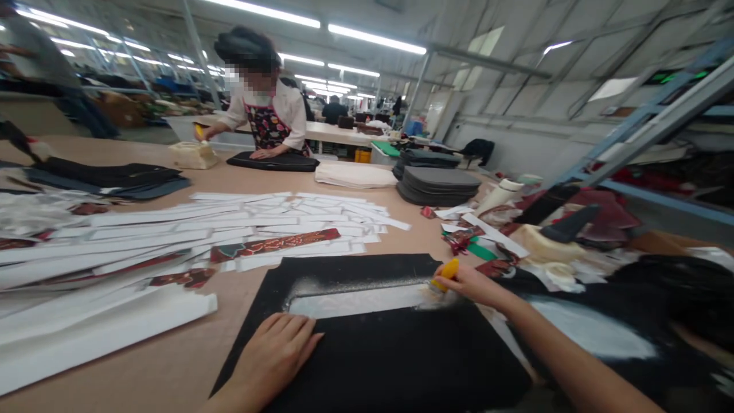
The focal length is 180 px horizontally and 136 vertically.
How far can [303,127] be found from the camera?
101.1cm

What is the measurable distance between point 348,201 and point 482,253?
0.50 m

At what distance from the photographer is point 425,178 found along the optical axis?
0.73 metres

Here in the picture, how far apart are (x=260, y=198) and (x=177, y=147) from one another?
482mm

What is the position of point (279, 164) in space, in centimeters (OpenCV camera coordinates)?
(-44.4, -29.4, 89.7)

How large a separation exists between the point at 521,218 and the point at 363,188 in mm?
636

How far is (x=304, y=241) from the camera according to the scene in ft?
1.55

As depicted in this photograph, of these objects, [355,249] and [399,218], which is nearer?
[355,249]

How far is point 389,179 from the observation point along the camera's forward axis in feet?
3.06

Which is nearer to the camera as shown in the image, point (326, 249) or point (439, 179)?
point (326, 249)

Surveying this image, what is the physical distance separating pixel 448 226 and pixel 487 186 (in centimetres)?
64.4

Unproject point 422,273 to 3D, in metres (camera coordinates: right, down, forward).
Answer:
(0.129, 0.204, 0.432)

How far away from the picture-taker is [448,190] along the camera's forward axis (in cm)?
71.5

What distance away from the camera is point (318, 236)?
0.49 m

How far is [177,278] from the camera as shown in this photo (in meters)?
0.34

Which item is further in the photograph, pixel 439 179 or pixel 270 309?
pixel 439 179

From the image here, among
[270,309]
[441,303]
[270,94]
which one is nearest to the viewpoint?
[270,309]

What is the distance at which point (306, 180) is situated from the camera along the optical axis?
81.8 cm

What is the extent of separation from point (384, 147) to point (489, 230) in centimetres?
175.3

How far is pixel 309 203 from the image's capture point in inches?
25.80

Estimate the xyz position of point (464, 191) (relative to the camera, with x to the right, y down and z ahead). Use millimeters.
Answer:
(398, -95, 747)

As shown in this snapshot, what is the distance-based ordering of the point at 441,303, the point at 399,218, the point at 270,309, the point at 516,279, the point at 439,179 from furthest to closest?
the point at 439,179 → the point at 399,218 → the point at 516,279 → the point at 441,303 → the point at 270,309

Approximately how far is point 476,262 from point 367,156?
2.42 m
